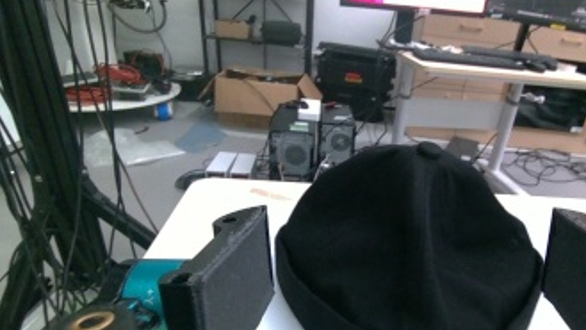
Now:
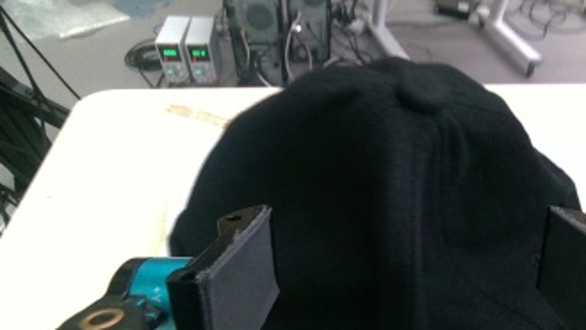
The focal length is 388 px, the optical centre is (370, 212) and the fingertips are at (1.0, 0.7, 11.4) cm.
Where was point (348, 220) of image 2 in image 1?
[389, 216]
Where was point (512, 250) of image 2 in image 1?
[485, 256]
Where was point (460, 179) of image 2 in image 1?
[450, 199]
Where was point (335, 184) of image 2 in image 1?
[383, 197]
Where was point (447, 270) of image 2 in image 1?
[445, 257]
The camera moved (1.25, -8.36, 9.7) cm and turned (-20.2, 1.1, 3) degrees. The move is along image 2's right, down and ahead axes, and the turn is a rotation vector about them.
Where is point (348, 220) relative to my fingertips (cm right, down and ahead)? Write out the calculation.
Same point in image 1: (389, 216)
Lens distortion: small
Without the rotation = (389, 216) rotated by (20.2, -1.1, -3) degrees = (379, 73)
Parallax in y = 73 - 220 = -147 px
Pixels from centre = 73 - 212 = -139 px
Depth = (focal length × move down - pixels from centre × move ahead) / parallax = (388 × (-8.36) - (-139) × 9.7) / (-147) = (-3243.68 - (-1348.3)) / (-147) = -1895.38 / (-147) = 12.9 cm
Right of the camera = (x - centre x) × depth / focal length = (348 - 370) × 12.9 / 388 = -0.7 cm
Down from the camera = (y - centre y) × depth / focal length = (220 - 212) × 12.9 / 388 = 0.3 cm
Offset = (right, down, depth) - fingertips = (-0.7, 0.3, 12.9) - (1.0, 0.7, 11.4) = (-1.7, -0.4, 1.5) cm
Between the fingers? no
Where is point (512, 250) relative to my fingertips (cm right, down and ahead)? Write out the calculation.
Same point in image 1: (485, 256)
Lens distortion: small
Without the rotation = (485, 256) rotated by (20.2, -1.1, -3) degrees = (478, 111)
Parallax in y = 111 - 250 = -139 px
Pixels from centre = 111 - 212 = -101 px
Depth = (focal length × move down - pixels from centre × move ahead) / parallax = (388 × (-8.36) - (-101) × 9.7) / (-139) = (-3243.68 - (-979.7)) / (-139) = -2263.98 / (-139) = 16.3 cm
Right of the camera = (x - centre x) × depth / focal length = (512 - 370) × 16.3 / 388 = 6.0 cm
Down from the camera = (y - centre y) × depth / focal length = (250 - 212) × 16.3 / 388 = 1.6 cm
Offset = (right, down, depth) - fingertips = (6.0, 1.6, 16.3) - (1.0, 0.7, 11.4) = (5.0, 0.9, 4.9) cm
Between the fingers? no
